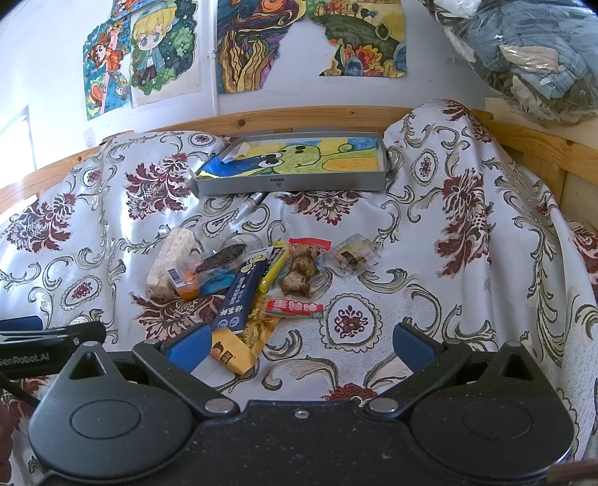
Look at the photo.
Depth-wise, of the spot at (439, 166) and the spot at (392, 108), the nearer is the spot at (439, 166).
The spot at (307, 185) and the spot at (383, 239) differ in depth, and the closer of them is the spot at (383, 239).
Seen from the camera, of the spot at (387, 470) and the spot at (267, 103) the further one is the spot at (267, 103).
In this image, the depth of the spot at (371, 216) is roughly 15.5 inches.
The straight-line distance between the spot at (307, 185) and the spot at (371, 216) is 4.9 inches.
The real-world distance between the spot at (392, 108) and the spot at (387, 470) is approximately 28.0 inches.
